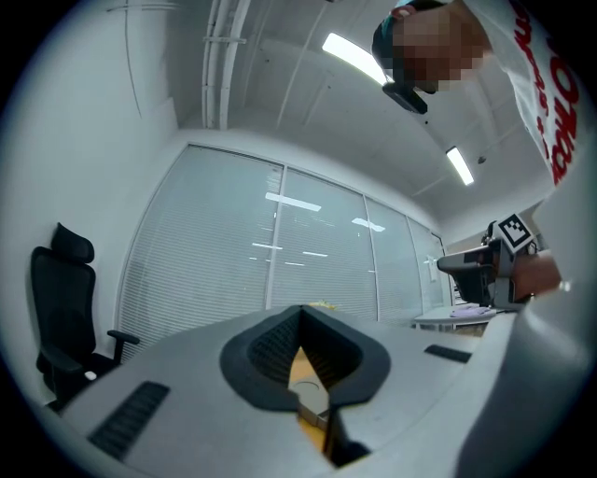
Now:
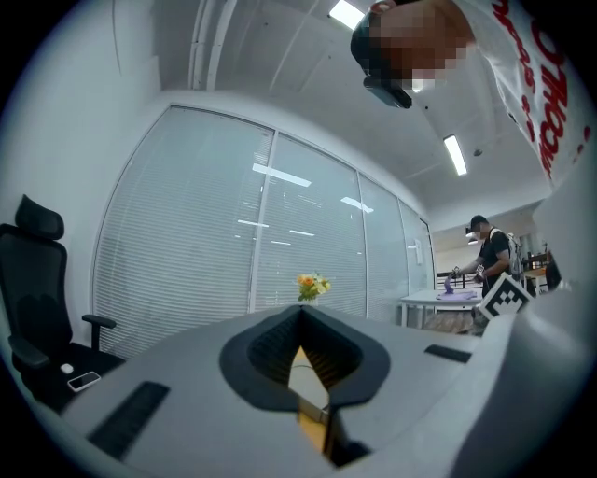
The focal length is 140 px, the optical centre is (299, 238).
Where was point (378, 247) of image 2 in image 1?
[388, 267]
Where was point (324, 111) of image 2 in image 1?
[331, 136]
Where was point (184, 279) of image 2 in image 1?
[205, 298]
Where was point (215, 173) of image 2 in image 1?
[232, 203]
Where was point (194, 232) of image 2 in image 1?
[215, 257]
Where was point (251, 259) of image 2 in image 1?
[265, 281]
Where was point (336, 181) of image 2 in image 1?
[344, 205]
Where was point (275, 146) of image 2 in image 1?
[285, 178]
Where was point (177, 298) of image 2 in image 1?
[198, 314]
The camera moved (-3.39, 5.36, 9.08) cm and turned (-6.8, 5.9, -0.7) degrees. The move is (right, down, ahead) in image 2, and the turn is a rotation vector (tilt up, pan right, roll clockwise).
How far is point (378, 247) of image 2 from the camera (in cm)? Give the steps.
Match in image 1: (388, 267)
Lens distortion: too large to triangulate
Depth by eye ≈ 144.7 cm
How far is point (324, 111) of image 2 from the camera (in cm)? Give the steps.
Match in image 1: (331, 136)
Lens distortion: too large to triangulate
Depth by eye ≈ 162.7 cm
